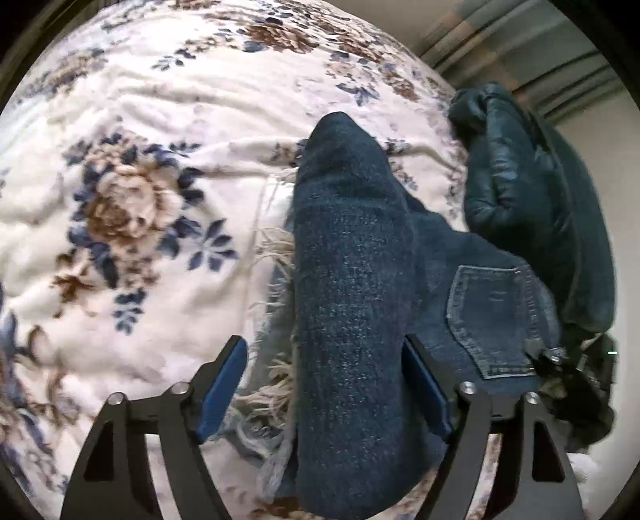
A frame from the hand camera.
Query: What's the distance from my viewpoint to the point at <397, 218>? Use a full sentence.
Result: Relative to the camera, the point at <397, 218> sits at a depth of 12.0 centimeters.
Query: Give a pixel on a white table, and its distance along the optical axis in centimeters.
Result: I can't tell, because I don't see any white table.
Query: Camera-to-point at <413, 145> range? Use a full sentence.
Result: The depth of the point at <413, 145> is 42.1 centimeters.
